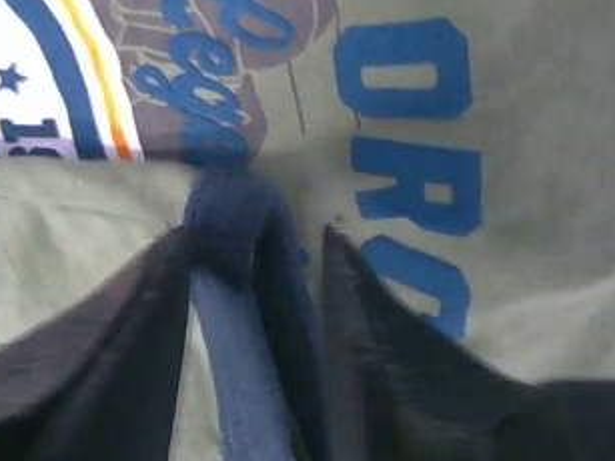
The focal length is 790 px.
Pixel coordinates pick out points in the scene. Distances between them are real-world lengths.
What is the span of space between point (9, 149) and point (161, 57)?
0.045m

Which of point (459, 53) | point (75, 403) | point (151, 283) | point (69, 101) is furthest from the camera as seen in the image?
point (69, 101)

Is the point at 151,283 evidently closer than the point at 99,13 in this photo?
Yes

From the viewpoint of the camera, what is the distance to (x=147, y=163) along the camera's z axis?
0.171m

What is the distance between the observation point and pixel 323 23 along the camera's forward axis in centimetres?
15.1

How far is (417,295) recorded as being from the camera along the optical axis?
0.550 feet

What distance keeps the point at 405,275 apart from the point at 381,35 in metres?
0.051

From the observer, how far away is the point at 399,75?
0.493ft

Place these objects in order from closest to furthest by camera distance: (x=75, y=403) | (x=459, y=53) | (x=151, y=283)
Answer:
1. (x=75, y=403)
2. (x=151, y=283)
3. (x=459, y=53)

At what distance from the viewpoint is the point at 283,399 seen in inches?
6.75

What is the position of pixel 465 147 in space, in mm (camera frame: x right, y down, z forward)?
(31, -16, 153)

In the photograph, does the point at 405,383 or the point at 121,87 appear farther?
the point at 121,87

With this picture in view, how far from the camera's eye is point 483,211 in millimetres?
158

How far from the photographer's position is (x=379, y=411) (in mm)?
73

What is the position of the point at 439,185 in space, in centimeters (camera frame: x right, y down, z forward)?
(2.6, -0.9, 15.8)

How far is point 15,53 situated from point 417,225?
0.305 ft

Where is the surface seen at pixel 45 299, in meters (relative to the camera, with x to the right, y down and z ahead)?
(-0.062, 0.016, 0.187)

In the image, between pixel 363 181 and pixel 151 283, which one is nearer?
pixel 151 283

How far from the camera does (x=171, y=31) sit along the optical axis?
157mm

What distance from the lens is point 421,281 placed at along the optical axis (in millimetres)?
167

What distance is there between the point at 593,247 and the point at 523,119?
0.095ft

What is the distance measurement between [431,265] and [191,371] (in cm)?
6.2

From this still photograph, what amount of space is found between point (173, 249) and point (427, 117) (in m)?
0.056
